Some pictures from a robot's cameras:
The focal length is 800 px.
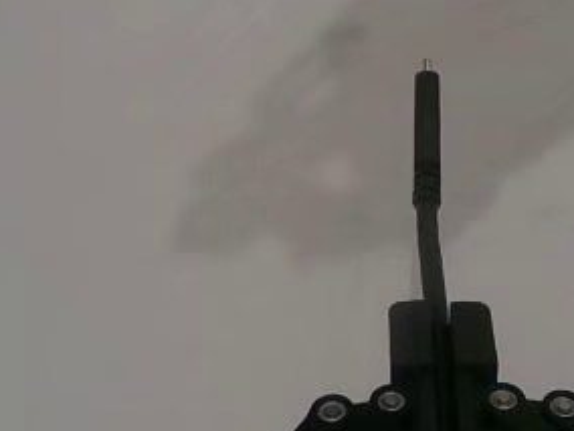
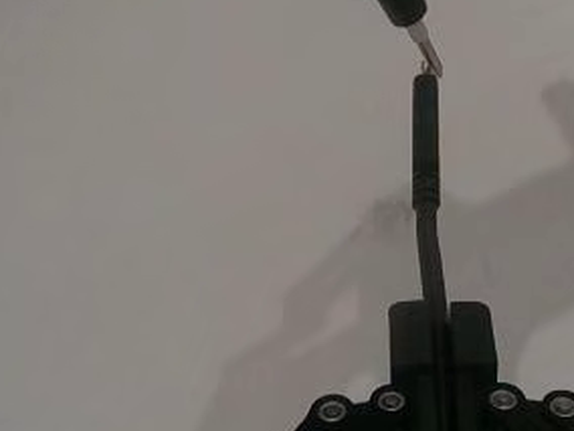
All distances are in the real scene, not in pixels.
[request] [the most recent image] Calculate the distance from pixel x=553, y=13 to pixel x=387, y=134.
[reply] around 0.085 meters
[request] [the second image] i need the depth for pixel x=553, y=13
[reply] around 0.318 meters
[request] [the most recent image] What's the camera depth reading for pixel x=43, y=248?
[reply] around 0.437 meters
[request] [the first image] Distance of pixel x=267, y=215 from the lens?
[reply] around 0.299 meters
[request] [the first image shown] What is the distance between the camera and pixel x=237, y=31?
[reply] around 0.338 meters
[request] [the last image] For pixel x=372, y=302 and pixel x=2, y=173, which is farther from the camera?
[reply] pixel x=2, y=173
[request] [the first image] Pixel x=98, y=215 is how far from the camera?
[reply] around 0.344 meters
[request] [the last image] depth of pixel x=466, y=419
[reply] around 0.146 meters
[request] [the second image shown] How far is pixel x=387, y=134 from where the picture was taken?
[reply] around 0.330 meters
